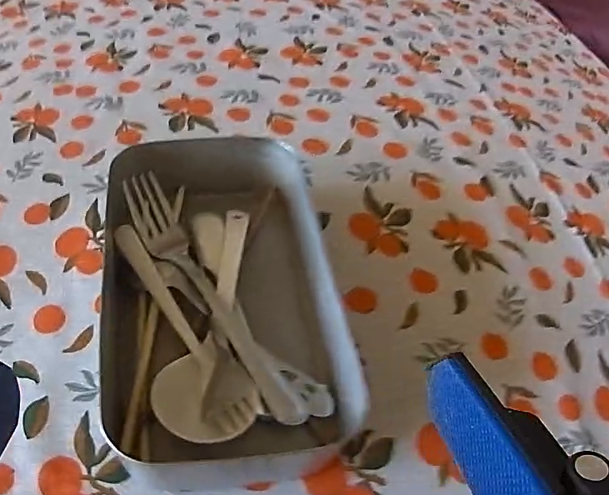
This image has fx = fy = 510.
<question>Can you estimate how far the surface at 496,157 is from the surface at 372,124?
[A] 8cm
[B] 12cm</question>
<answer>B</answer>
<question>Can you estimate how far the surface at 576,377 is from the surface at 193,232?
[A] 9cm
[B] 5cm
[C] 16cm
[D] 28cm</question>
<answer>D</answer>
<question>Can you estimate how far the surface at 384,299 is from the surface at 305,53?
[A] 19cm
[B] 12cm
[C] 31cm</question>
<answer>C</answer>
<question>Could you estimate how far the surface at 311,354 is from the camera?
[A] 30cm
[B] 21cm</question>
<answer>A</answer>
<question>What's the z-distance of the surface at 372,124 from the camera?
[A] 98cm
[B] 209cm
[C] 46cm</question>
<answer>C</answer>
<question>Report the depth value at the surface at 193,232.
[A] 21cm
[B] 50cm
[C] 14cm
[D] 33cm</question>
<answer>D</answer>
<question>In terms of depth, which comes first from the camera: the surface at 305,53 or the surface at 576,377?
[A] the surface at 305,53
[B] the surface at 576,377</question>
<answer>B</answer>
